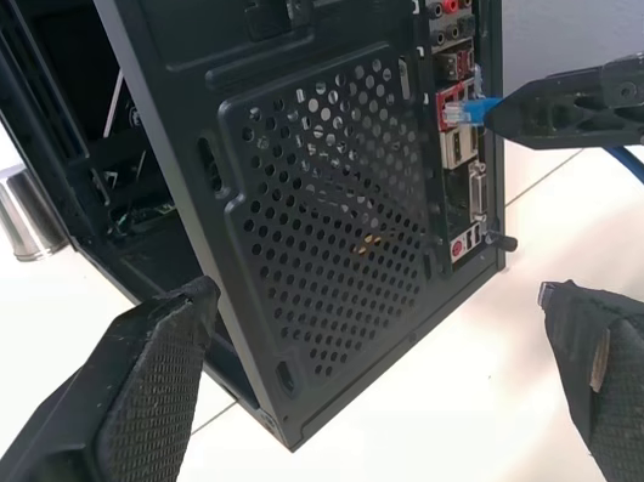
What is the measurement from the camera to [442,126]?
0.24m

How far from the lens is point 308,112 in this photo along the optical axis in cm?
18.8

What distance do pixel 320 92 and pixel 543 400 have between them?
0.18 m

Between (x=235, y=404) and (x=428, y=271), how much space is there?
0.13 m

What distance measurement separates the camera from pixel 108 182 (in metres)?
0.49

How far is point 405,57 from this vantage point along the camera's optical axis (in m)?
0.21

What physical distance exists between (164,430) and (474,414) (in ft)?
0.64

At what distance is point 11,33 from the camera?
16.16 inches

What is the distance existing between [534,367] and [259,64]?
200 millimetres

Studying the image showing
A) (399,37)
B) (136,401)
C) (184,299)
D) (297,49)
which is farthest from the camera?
(399,37)

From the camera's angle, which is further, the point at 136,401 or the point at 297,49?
the point at 297,49

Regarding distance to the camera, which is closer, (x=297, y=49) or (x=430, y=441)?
(x=297, y=49)

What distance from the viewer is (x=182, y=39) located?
15.2 cm

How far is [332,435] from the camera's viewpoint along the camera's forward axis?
0.24 meters

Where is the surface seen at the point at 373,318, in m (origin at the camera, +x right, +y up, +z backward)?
(0.027, -0.041, -0.247)

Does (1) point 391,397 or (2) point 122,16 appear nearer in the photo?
(2) point 122,16

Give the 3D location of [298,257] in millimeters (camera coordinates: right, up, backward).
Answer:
(-10, -7, -205)

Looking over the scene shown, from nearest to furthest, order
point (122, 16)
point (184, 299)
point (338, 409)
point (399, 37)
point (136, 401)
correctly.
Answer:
point (136, 401) → point (184, 299) → point (122, 16) → point (399, 37) → point (338, 409)

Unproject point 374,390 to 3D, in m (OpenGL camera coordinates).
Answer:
(0.029, -0.081, -0.257)

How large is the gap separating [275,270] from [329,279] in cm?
3.2

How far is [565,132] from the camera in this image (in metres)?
0.18

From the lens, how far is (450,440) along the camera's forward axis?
222mm

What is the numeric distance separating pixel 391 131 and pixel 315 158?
1.77 inches
